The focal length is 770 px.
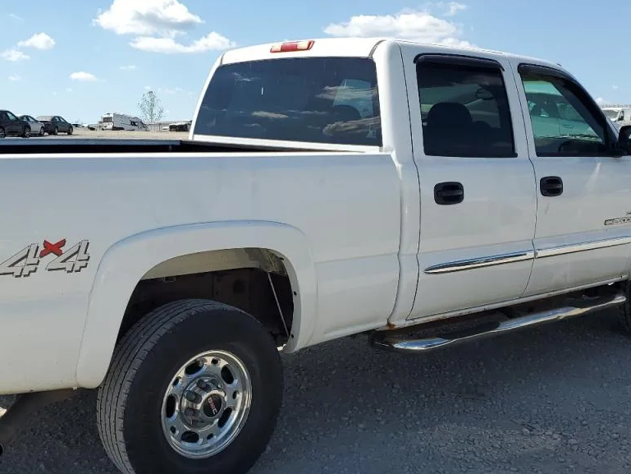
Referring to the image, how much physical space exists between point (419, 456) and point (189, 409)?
1.23 m

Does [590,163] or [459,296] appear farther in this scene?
[590,163]

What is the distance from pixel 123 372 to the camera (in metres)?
2.93

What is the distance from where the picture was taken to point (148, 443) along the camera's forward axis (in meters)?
2.97

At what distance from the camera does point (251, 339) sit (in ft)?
10.6

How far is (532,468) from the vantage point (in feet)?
12.0

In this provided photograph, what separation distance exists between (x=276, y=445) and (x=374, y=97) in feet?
5.96

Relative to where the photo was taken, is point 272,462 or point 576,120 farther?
point 576,120

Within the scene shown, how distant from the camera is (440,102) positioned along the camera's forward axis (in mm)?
4105

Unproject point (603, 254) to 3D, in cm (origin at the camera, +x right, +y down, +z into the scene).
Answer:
(184, 11, 504)

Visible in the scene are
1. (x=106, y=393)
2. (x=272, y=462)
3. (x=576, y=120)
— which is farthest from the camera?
(x=576, y=120)

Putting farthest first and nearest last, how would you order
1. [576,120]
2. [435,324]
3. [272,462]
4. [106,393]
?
[576,120]
[435,324]
[272,462]
[106,393]

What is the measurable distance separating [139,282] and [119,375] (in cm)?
41

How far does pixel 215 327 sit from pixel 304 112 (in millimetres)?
1631

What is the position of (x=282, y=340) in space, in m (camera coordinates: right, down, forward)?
(-0.17, 0.53, 3.92)

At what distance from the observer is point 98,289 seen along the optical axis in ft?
9.09

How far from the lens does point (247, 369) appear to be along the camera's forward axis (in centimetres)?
327

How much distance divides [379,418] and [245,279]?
1103 mm

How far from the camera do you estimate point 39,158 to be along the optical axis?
2599 mm

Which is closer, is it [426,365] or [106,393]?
[106,393]

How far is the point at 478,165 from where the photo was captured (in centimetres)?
412

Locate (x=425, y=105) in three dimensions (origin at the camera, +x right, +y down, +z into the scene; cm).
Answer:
(56, -67, 401)

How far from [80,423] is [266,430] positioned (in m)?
1.14
